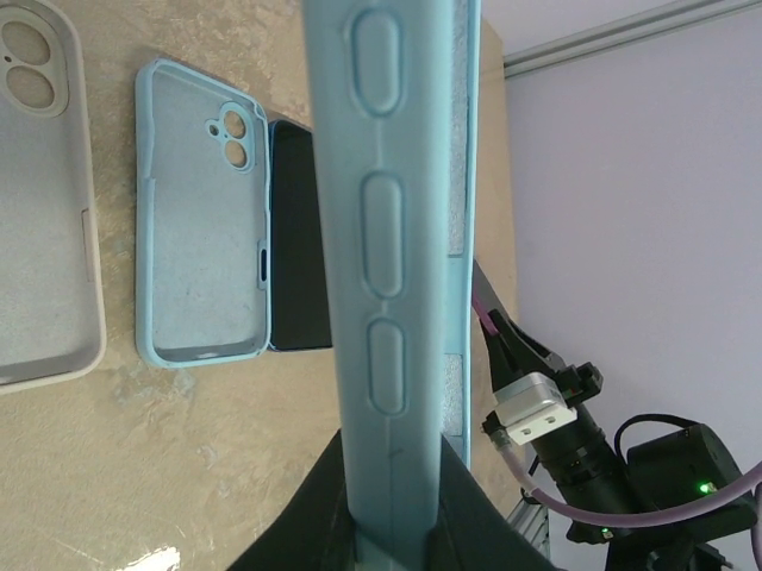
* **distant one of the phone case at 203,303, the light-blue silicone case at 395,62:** phone case
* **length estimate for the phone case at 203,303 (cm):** 15.0
